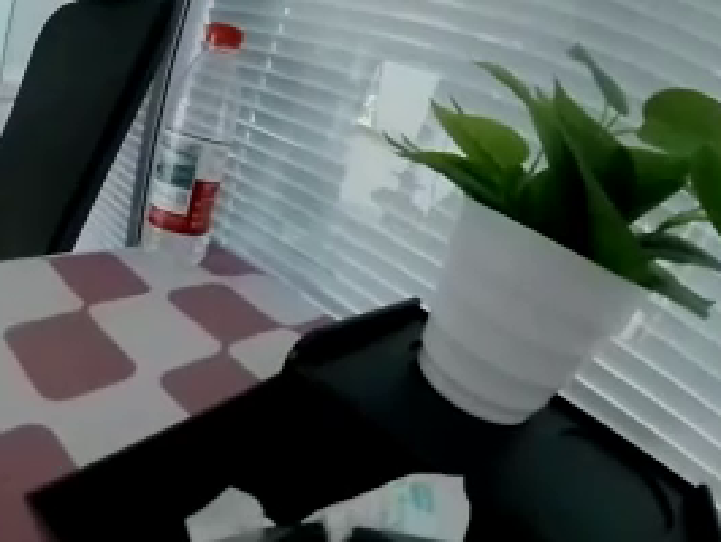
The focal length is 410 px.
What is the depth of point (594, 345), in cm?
17.9
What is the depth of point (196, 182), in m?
0.357
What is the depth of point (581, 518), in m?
0.170
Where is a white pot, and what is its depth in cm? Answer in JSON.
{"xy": [524, 310], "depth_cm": 17.4}
